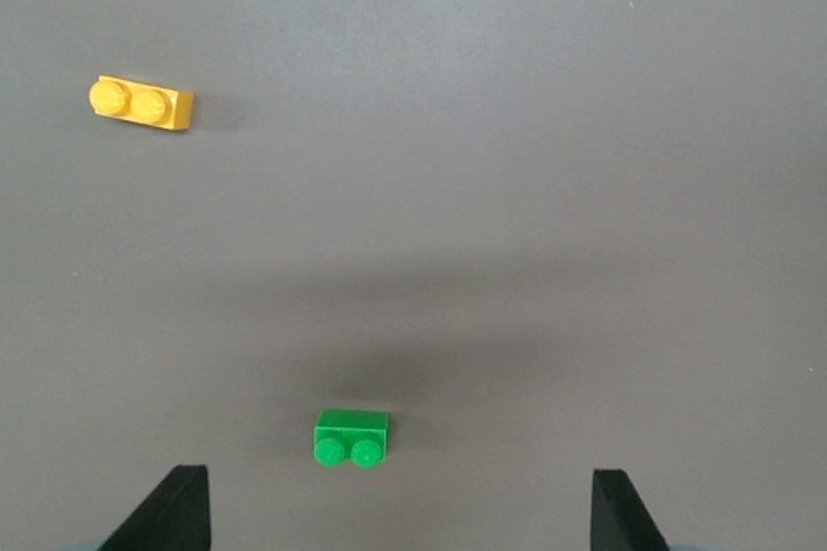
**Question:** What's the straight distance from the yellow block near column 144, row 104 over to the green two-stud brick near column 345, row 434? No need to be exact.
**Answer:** 32 cm

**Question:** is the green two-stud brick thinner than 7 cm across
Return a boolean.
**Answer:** True

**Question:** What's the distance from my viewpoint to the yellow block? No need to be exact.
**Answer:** 51 cm

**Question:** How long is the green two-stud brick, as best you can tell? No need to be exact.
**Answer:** 6 cm

